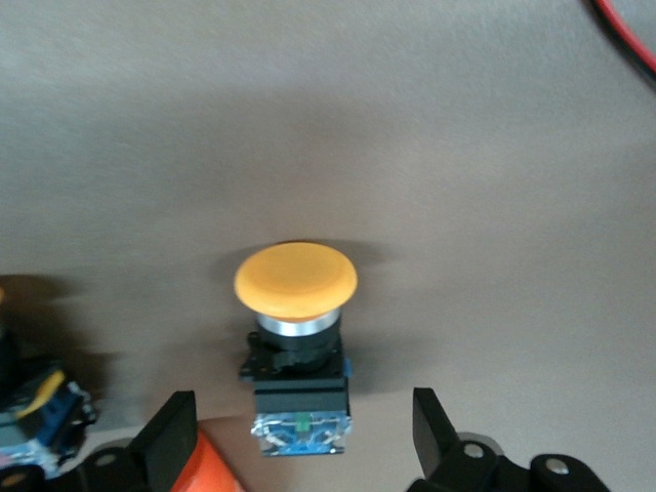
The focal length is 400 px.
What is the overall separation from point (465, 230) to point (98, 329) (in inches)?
5.83

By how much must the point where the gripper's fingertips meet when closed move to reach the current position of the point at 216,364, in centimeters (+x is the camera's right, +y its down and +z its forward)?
(-3.8, -1.4, 0.4)

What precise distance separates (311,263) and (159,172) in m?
0.06

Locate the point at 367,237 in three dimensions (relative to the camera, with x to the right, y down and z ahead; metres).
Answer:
(0.013, -0.005, 0.146)

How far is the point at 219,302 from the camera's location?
155 mm

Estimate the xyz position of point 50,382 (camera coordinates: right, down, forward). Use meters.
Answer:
(-0.105, 0.050, 0.148)

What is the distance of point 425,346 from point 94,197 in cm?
13.9

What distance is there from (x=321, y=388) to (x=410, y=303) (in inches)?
1.90

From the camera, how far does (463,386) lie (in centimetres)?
17.9

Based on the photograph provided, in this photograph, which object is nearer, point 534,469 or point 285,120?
point 534,469

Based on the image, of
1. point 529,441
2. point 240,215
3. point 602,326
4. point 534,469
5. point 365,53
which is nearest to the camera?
point 534,469

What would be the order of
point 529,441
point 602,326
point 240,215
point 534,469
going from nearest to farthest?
point 534,469, point 240,215, point 602,326, point 529,441

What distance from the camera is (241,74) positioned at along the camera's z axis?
0.12 m

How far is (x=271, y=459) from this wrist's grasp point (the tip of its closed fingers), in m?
0.05

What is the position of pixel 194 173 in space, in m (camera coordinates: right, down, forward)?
(-0.046, -0.026, 0.133)

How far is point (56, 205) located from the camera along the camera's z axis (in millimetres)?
135

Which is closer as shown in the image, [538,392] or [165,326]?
[165,326]

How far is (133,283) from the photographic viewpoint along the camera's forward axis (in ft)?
0.49

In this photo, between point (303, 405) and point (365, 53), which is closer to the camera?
point (365, 53)

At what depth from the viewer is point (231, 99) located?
124 millimetres

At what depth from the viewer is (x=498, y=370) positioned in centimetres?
17.6

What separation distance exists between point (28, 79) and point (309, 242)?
0.10 m

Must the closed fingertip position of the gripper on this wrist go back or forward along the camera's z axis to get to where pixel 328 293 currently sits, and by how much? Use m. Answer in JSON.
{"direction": "back", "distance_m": 0.039}

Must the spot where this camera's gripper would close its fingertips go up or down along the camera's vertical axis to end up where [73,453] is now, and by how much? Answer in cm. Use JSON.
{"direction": "down", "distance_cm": 2.0}

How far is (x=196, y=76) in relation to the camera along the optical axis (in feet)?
0.39

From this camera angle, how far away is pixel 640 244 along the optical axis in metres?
0.15

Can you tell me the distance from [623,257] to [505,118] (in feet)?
0.25
